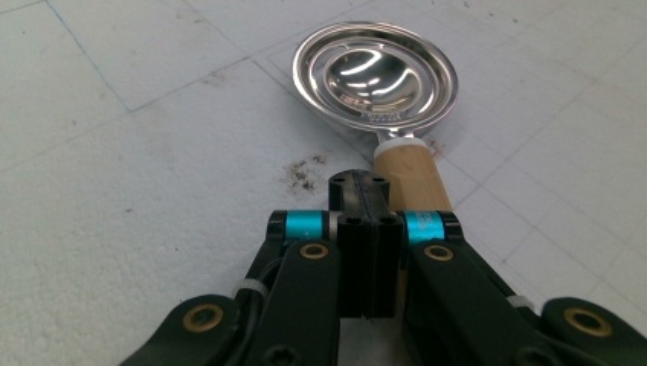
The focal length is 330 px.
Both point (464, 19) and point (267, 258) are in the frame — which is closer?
point (267, 258)

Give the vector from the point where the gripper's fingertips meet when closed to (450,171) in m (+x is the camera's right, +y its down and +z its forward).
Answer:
(0.042, -0.012, 0.019)

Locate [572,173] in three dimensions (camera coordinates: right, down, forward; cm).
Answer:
(10.1, -0.4, 13.3)

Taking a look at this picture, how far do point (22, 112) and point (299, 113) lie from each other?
12.5 cm

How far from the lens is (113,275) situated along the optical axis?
0.352 feet

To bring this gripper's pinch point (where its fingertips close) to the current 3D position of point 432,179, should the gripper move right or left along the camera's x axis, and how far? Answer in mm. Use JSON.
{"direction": "right", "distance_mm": 23}

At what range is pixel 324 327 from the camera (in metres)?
0.050

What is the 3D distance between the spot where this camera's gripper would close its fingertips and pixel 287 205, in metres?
0.025

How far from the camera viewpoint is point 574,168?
0.135 meters

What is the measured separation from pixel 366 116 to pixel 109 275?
0.365ft

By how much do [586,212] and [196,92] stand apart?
172 mm

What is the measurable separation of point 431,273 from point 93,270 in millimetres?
107

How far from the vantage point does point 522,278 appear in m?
0.109

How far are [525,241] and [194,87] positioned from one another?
0.155 metres

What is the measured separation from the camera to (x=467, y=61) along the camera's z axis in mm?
173

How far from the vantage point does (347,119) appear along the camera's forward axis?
137 millimetres

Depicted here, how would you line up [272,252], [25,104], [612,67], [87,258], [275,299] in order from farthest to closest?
[612,67] → [25,104] → [87,258] → [272,252] → [275,299]

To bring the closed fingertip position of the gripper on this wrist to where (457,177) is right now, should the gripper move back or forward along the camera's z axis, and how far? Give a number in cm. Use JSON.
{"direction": "forward", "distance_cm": 1.8}

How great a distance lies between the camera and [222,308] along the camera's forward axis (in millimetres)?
57

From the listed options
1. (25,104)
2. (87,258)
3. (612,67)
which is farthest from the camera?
(612,67)

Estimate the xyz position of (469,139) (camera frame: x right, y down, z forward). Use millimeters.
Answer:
(63, -19, 143)

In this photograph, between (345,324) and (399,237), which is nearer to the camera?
(399,237)

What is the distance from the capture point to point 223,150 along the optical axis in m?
0.137

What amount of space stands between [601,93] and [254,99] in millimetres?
169

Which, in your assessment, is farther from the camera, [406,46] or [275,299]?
[406,46]

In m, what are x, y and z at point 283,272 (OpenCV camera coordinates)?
(-0.008, 0.017, 0.063)

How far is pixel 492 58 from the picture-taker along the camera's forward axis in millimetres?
175
